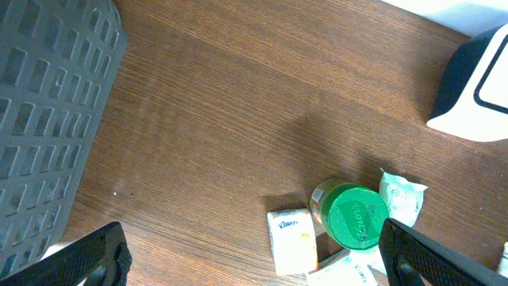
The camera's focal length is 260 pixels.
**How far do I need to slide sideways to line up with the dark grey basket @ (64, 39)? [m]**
0.169 metres left

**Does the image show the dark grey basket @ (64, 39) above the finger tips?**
yes

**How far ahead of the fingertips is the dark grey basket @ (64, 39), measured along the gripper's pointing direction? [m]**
0.173 metres

